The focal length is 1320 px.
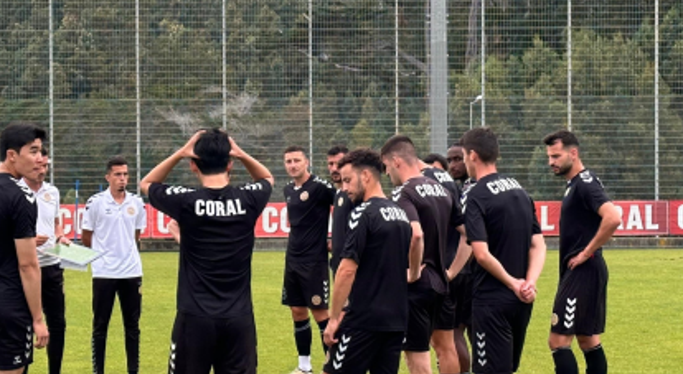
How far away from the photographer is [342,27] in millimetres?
38049

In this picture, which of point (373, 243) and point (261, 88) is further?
point (261, 88)

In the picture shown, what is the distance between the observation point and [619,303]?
1860 centimetres

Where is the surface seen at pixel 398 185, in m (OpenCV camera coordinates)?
(0.36, -0.01, 8.29)

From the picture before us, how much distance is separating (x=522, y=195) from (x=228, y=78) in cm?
3019

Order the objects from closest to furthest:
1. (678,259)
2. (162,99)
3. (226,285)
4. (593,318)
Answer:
(226,285)
(593,318)
(678,259)
(162,99)

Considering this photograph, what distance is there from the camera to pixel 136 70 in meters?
37.5

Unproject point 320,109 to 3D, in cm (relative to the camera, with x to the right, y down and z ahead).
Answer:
(-58, -216, 3714)

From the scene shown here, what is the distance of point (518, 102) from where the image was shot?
122ft

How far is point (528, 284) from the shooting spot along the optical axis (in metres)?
7.61

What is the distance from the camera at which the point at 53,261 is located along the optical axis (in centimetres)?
1090

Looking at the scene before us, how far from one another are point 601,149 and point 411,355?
96.1 ft

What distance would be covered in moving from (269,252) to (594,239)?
2640 centimetres

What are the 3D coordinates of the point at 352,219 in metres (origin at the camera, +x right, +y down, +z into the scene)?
(0.06, 0.18, 7.30)

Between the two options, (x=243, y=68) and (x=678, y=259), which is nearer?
(x=678, y=259)

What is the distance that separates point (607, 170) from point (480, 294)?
29468 millimetres

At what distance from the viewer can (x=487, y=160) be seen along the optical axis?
7888 millimetres

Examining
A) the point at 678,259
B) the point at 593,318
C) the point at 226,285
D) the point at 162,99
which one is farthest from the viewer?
the point at 162,99

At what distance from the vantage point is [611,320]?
53.6 ft

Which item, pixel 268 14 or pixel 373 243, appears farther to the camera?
pixel 268 14

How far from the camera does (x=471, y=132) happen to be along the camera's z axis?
7987 mm

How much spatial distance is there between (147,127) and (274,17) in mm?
4852

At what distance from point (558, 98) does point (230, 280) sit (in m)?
31.3
